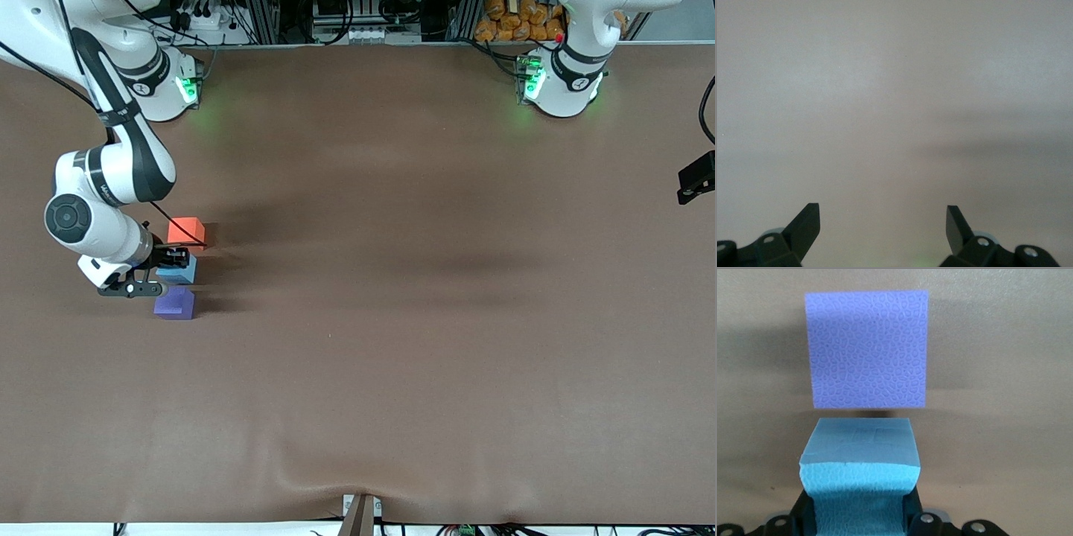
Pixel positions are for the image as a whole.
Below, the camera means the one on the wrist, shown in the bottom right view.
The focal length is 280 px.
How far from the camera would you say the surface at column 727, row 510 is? Approximately 9.5 inches.
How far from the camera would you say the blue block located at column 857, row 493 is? Approximately 5.3 inches.
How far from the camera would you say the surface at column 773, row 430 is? Approximately 8.6 inches.
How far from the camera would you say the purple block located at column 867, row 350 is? Approximately 5.5 inches.
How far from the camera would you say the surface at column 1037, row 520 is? Approximately 9.9 inches.
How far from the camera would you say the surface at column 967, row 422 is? Approximately 8.7 inches.
